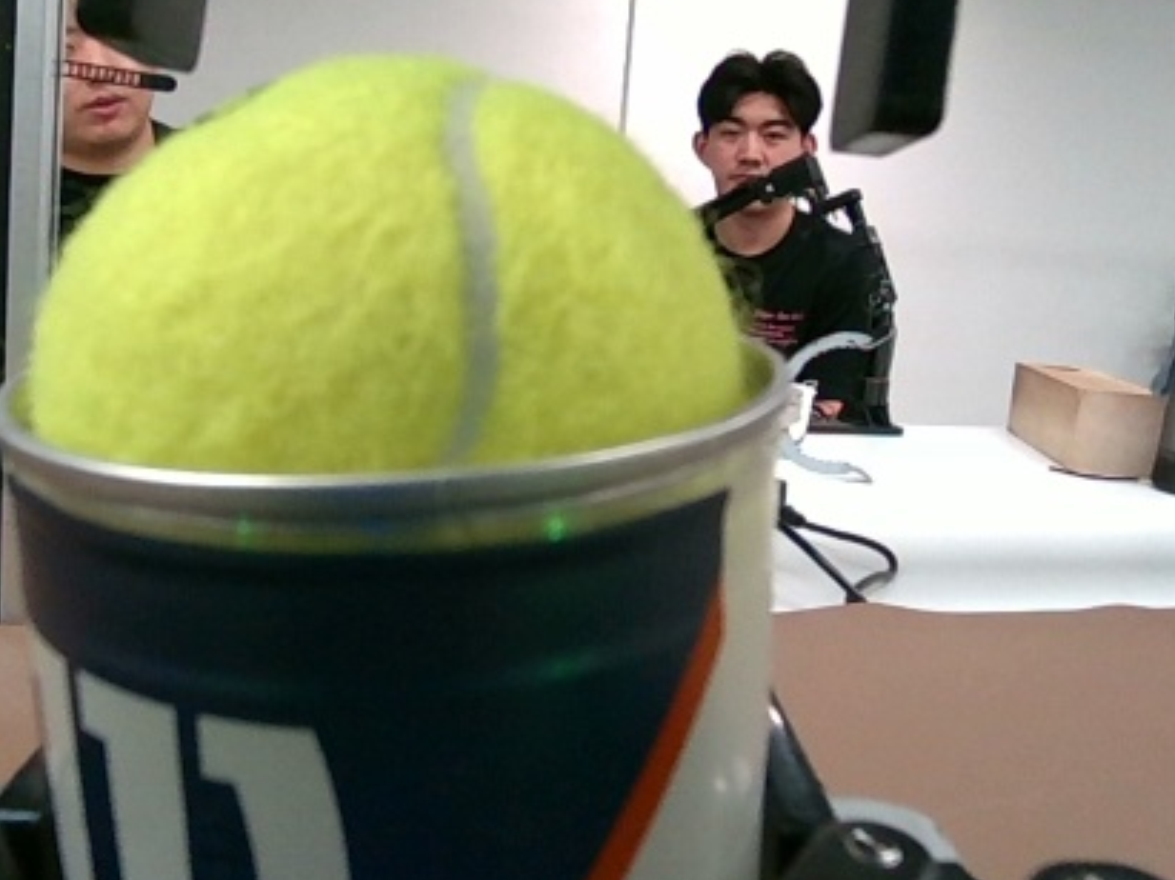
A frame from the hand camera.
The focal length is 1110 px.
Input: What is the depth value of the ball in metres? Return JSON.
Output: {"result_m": 0.082}
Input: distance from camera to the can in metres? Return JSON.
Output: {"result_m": 0.080}
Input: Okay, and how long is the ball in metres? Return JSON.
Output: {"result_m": 0.057}
